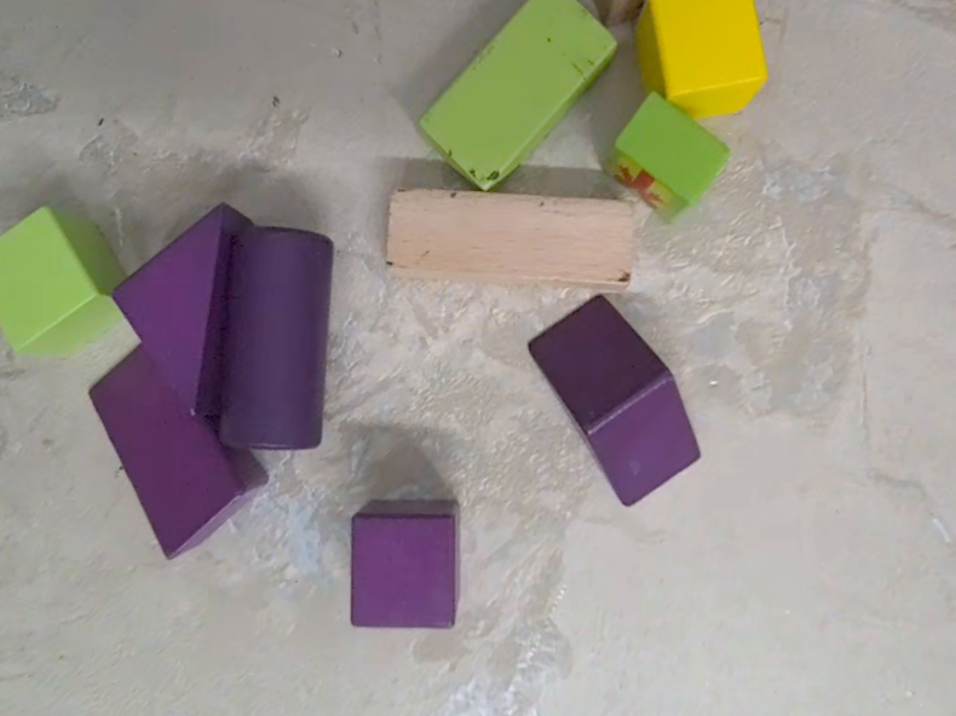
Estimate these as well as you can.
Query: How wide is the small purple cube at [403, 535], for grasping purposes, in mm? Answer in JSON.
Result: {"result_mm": 30}
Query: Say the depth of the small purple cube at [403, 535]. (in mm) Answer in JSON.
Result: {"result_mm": 226}
